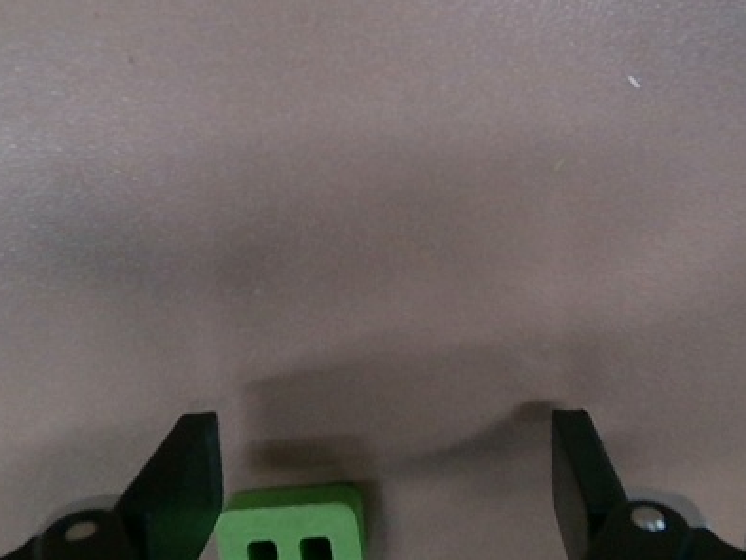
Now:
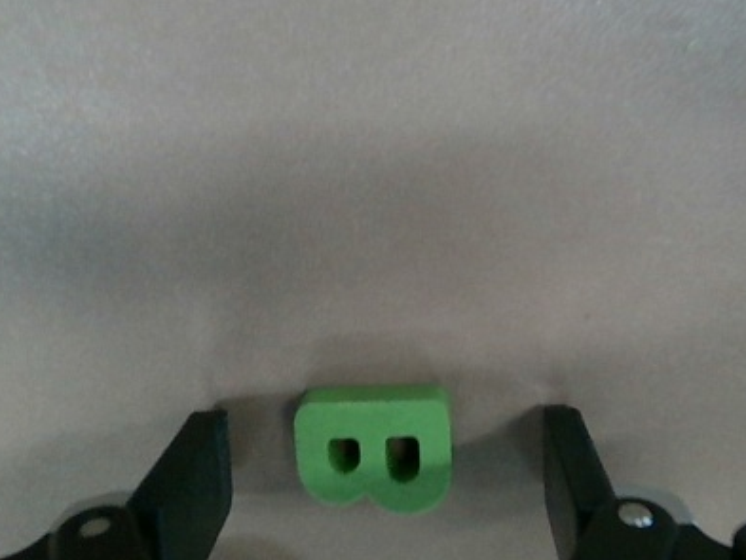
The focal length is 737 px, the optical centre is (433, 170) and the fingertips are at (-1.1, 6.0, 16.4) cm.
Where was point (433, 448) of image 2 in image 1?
[344, 548]
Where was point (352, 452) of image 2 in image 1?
[270, 553]
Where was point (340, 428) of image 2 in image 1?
[258, 532]
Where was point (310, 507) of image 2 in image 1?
out of view
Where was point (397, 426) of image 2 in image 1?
[310, 528]
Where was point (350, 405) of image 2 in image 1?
[265, 511]
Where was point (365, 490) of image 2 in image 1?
out of view
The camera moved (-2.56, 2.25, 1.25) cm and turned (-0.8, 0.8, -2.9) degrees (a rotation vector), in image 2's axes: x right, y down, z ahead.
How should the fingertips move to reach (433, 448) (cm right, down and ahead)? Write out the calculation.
Same point in image 1: (344, 548)
Lens distortion: small
Without the rotation = (344, 548) rotated by (0.8, -0.8, 2.9) degrees = (316, 531)
Parallax in x = 316 − 433 = -117 px
Pixels from centre = 316 − 433 = -117 px
Depth = (focal length × move right − pixels from centre × move ahead) / parallax = (737 × (-2.56) − (-117) × 1.25) / (-117) = (-1886.72 − (-146.25)) / (-117) = -1740.47 / (-117) = 14.9 cm
Right of the camera = (x − centre x) × depth / focal length = (433 − 433) × 14.9 / 737 = 0.0 cm
Down from the camera = (y − centre y) × depth / focal length = (448 − 170) × 14.9 / 737 = 5.6 cm
Offset = (right, down, depth) − fingertips = (0.0, 5.6, 14.9) − (-1.1, 6.0, 16.4) = (1.1, -0.4, -1.5) cm
Between the fingers? yes
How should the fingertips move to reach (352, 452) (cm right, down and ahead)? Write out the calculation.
Same point in image 1: (270, 553)
Lens distortion: small
Without the rotation = (270, 553) rotated by (0.8, -0.8, 2.9) degrees = (241, 532)
Parallax in x = 241 − 352 = -111 px
Pixels from centre = 241 − 433 = -192 px
Depth = (focal length × move right − pixels from centre × move ahead) / parallax = (737 × (-2.56) − (-192) × 1.25) / (-111) = (-1886.72 − (-240)) / (-111) = -1646.72 / (-111) = 14.8 cm
Right of the camera = (x − centre x) × depth / focal length = (352 − 433) × 14.8 / 737 = -1.6 cm
Down from the camera = (y − centre y) × depth / focal length = (452 − 170) × 14.8 / 737 = 5.7 cm
Offset = (right, down, depth) − fingertips = (-1.6, 5.7, 14.8) − (-1.1, 6.0, 16.4) = (-0.5, -0.3, -1.6) cm
Between the fingers? yes
